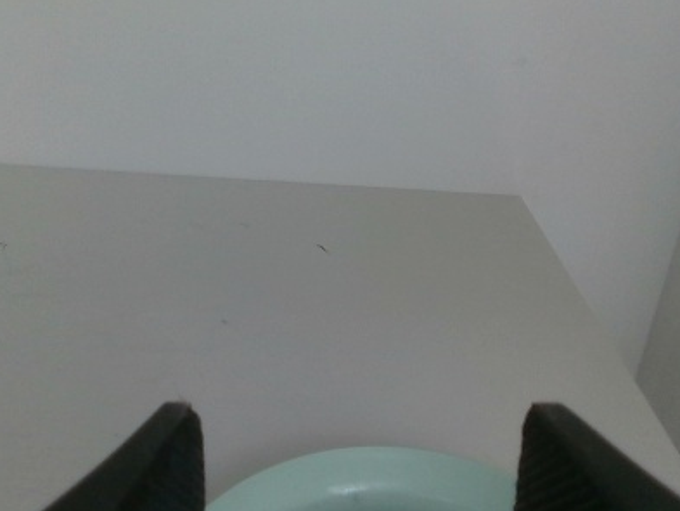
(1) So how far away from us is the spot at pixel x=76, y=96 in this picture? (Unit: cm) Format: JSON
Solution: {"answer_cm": 61.1}
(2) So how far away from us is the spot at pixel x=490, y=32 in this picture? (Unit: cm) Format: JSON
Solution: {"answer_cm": 60.3}
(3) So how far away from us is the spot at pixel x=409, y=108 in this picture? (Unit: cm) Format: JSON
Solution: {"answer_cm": 62.7}
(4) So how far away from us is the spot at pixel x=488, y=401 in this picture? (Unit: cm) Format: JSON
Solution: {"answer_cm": 40.9}
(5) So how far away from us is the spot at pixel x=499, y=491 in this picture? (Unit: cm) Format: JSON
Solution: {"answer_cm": 32.9}
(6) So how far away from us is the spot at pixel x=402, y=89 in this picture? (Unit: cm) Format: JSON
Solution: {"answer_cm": 62.0}
